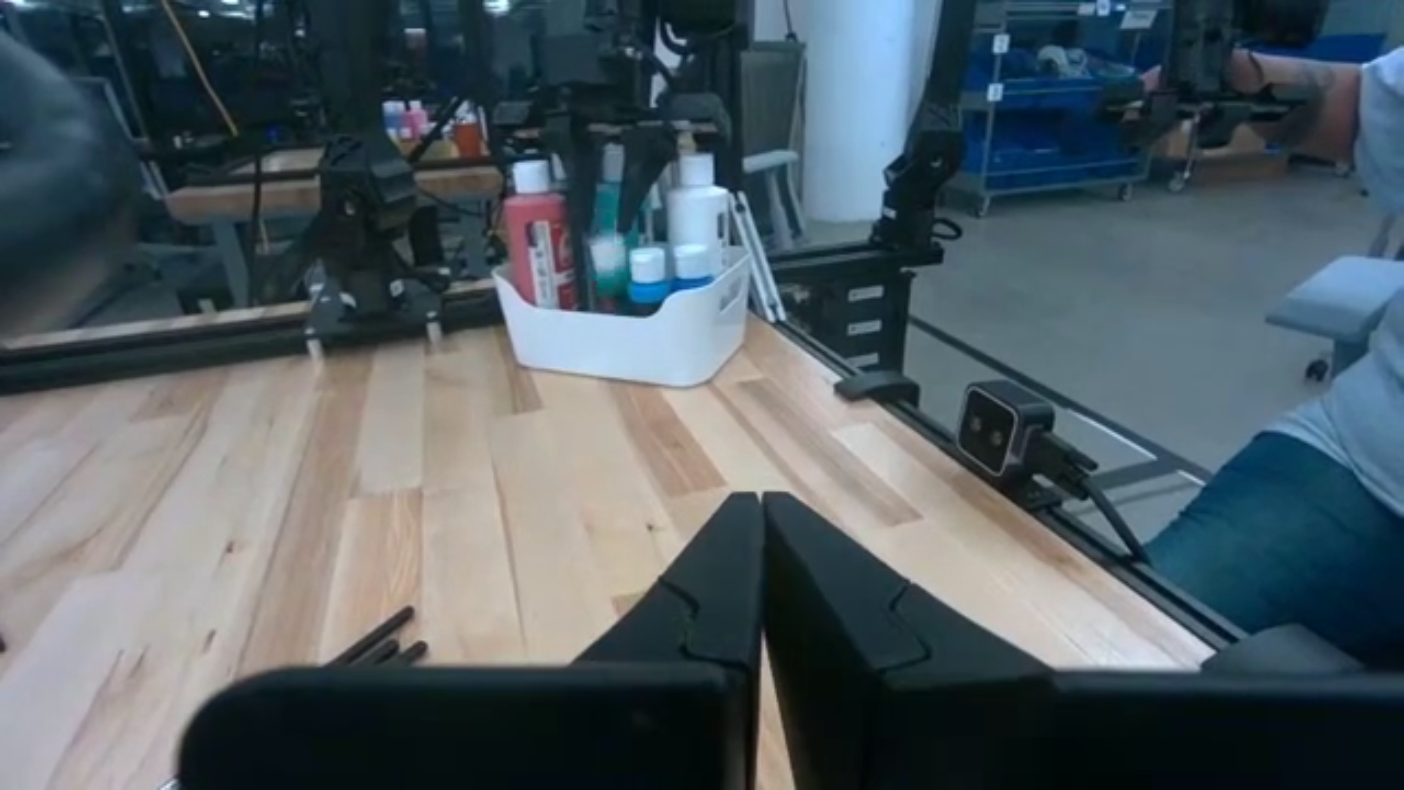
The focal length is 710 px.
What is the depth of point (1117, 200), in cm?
519.4
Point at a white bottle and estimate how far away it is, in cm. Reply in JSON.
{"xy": [698, 200], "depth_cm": 55.6}
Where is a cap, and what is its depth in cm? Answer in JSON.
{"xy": [529, 172], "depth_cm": 55.5}
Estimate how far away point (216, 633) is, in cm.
33.1
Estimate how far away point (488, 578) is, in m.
0.361
